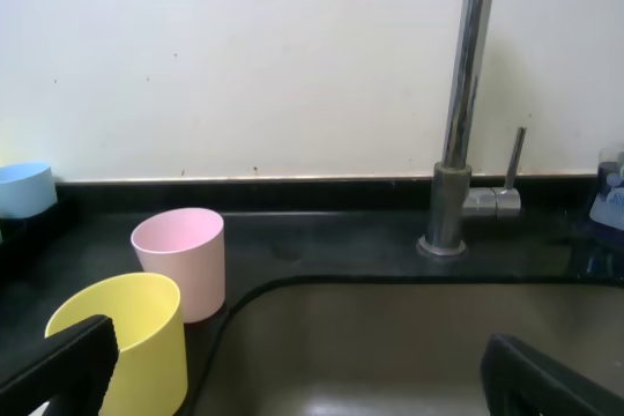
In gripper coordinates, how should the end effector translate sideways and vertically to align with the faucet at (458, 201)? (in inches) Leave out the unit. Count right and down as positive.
(6.4, 4.0)
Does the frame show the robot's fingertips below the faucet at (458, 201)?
yes
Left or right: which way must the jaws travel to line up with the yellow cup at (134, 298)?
left
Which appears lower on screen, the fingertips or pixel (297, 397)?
pixel (297, 397)
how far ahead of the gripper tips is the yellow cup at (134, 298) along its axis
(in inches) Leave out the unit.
5.5
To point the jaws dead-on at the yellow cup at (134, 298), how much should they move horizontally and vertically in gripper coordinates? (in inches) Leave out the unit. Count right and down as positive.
(-4.8, 4.3)
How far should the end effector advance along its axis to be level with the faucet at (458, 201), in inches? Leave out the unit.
11.3
